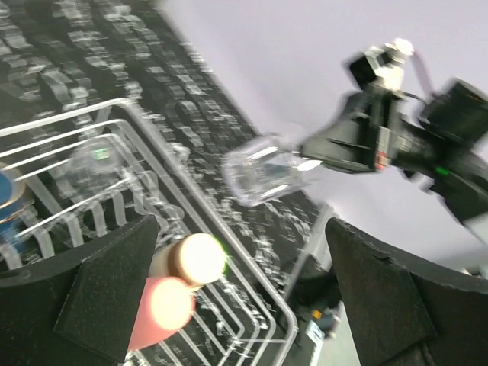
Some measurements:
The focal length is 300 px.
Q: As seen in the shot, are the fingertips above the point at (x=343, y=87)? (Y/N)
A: N
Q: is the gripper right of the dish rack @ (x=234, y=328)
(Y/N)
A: Y
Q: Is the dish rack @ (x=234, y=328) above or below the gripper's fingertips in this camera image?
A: below
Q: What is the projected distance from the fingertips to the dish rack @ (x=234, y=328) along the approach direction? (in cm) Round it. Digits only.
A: 5
